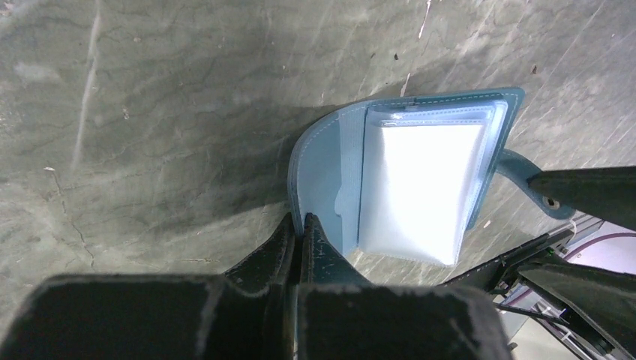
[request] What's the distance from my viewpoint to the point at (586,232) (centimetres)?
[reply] 59.2cm.
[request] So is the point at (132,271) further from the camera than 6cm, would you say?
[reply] Yes.
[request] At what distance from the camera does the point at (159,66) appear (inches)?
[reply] 4.1in.
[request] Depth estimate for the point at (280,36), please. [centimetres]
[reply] 11.8cm.
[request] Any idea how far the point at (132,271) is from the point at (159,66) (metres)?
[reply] 0.089m.
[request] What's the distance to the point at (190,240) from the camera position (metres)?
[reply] 0.146m.
